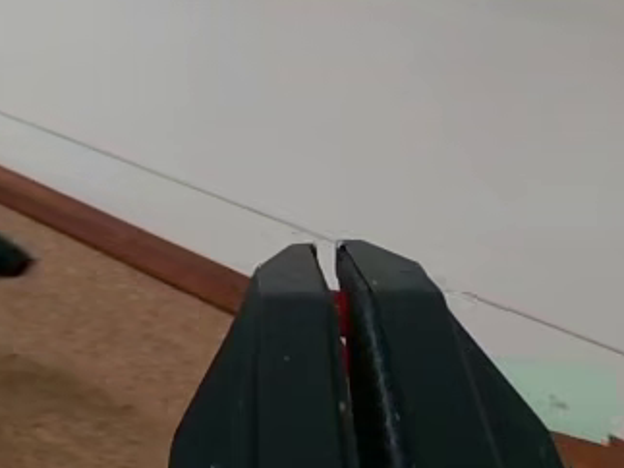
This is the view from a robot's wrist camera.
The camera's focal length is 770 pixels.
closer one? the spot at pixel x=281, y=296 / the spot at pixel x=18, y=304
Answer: The spot at pixel x=281, y=296.
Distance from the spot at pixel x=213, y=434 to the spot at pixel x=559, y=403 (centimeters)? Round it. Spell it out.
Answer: Twenty-one centimetres.
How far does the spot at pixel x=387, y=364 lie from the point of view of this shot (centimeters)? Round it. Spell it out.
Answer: Seven centimetres.
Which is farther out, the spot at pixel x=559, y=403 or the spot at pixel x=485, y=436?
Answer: The spot at pixel x=559, y=403.
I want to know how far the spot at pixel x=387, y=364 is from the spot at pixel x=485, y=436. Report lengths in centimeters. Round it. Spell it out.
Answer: One centimetre.
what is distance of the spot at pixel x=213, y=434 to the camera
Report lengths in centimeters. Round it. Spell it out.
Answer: Seven centimetres.
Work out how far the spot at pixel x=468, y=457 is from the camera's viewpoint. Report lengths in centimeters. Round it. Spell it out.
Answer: Six centimetres.
